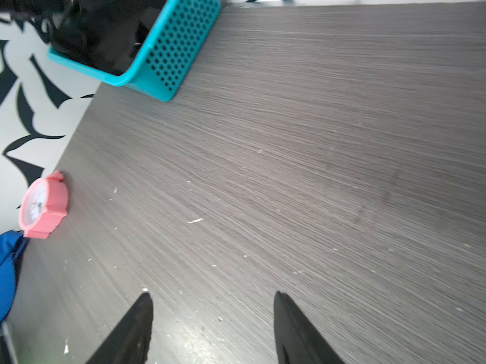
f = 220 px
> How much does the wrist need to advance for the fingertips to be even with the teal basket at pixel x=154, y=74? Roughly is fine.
Something like 0.30 meters.
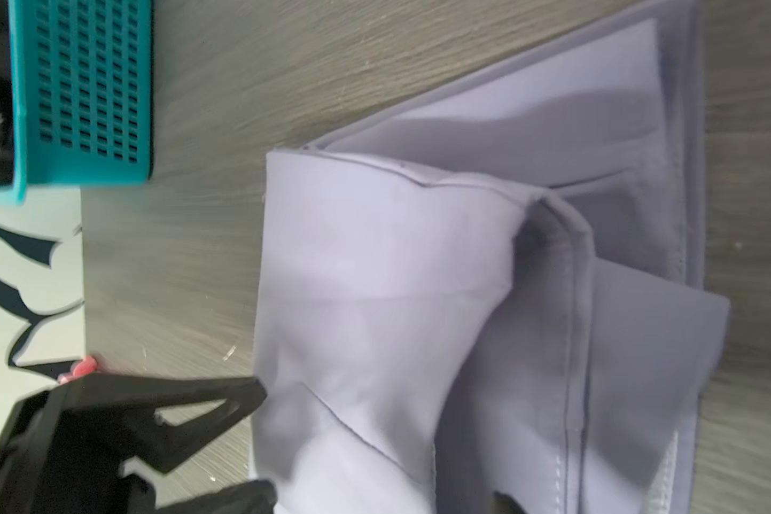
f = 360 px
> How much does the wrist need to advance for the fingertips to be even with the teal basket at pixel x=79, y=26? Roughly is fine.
Something like 0.31 meters.
